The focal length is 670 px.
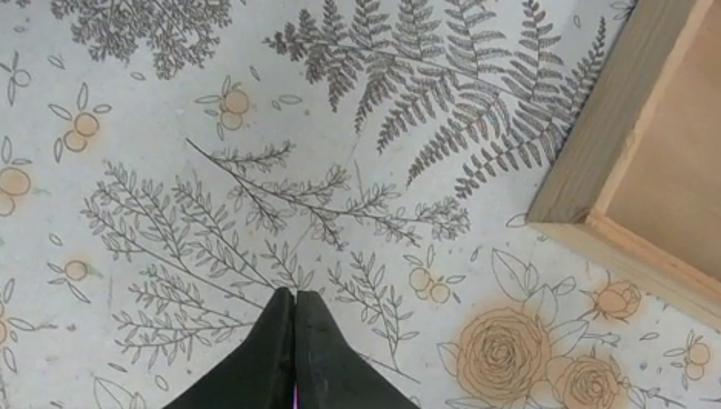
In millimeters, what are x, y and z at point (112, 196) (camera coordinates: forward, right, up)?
(261, -100, 3)

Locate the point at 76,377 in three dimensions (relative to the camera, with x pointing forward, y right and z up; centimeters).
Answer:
(25.7, -11.5, -7.0)

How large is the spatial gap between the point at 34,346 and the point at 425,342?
0.160 m

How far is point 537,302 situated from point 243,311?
125 mm

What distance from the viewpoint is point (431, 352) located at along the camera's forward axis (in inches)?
11.09

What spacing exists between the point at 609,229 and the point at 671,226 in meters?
0.070

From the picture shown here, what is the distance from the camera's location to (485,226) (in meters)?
0.287

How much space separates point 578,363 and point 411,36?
157 mm

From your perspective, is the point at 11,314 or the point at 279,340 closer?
the point at 279,340

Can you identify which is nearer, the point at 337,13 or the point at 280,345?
the point at 280,345

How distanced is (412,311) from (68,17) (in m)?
0.185

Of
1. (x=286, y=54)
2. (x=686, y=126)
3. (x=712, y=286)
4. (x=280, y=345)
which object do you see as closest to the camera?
(x=280, y=345)

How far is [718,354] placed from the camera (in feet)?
0.995

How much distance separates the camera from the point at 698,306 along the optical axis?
27.2 centimetres

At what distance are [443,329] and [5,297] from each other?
18.0 centimetres

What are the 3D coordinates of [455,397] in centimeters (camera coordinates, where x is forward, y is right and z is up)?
(28.3, 4.0, -8.2)

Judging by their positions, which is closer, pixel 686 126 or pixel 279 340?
pixel 279 340

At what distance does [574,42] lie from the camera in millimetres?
296

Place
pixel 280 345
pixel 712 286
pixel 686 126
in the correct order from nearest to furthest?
pixel 280 345
pixel 712 286
pixel 686 126

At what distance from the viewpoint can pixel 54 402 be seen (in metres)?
0.255

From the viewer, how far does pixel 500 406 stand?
0.286 metres

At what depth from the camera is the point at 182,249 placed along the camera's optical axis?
0.265 meters

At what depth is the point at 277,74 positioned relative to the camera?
0.897ft
